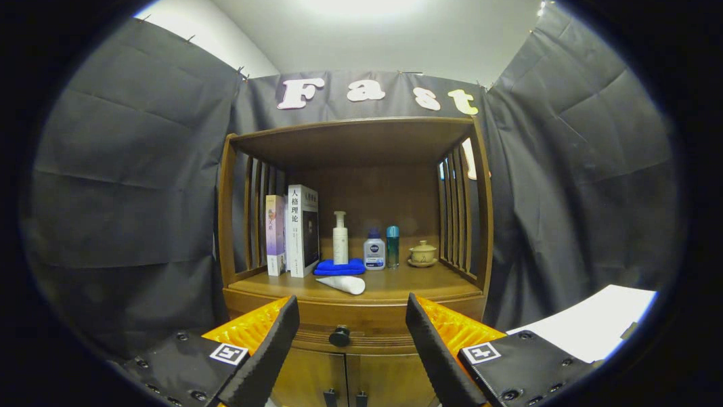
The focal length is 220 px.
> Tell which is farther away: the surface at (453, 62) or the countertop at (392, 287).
the surface at (453, 62)
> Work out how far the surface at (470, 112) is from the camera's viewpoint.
135.5 centimeters
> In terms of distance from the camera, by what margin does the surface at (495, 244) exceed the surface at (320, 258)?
37.3 centimeters
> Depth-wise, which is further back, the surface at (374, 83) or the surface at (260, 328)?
the surface at (374, 83)
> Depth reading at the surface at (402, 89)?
132.9 centimeters
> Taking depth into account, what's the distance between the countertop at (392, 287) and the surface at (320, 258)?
31.9 centimeters
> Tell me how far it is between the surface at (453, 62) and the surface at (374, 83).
162.3 centimeters
